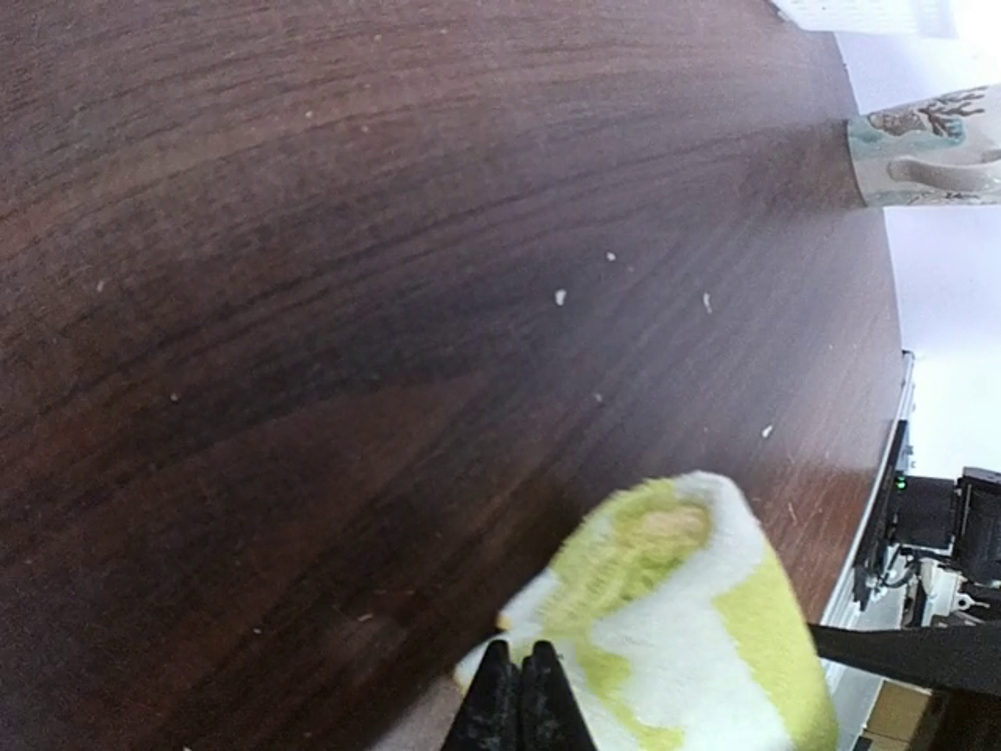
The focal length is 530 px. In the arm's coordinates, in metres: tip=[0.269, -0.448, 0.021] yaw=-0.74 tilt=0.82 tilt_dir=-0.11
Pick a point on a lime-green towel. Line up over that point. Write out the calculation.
Lime-green towel: pixel (665, 606)
Spot straight below the gripper: (477, 641)
Error right in the picture ≈ 0.020 m
Error up in the picture ≈ 0.012 m
Picture right, in the arm's axes = (cos(yaw), sin(yaw)) = (cos(-0.74), sin(-0.74)) = (0.738, -0.674)
Picture up, in the arm's axes = (-sin(yaw), cos(yaw)) = (0.674, 0.738)
Move = error right × picture right + error up × picture up = 0.020 × (0.738, -0.674) + 0.012 × (0.674, 0.738) = (0.023, -0.005) m
New position = tip + move = (0.269, -0.448) + (0.023, -0.005) = (0.292, -0.453) m
Length of the move = √(0.023² + (-0.005)²) = 0.024 m
Lined up to begin with (within 0.02 m)? 0.024 ≥ 0.02, so no
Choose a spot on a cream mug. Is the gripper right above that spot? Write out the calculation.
Cream mug: pixel (929, 152)
Spot straight below the gripper: (477, 641)
Error right in the picture ≈ 0.316 m
Error up in the picture ≈ 0.221 m
Picture right, in the arm's axes = (cos(yaw), sin(yaw)) = (cos(-0.74), sin(-0.74)) = (0.738, -0.674)
Picture up, in the arm's axes = (-sin(yaw), cos(yaw)) = (0.674, 0.738)
Move = error right × picture right + error up × picture up = 0.316 × (0.738, -0.674) + 0.221 × (0.674, 0.738) = (0.382, -0.050) m
New position = tip + move = (0.269, -0.448) + (0.382, -0.050) = (0.651, -0.498) m
Length of the move = √(0.382² + (-0.050)²) = 0.385 m
Lined up (within 0.02 m)? 0.385 ≥ 0.02, so no
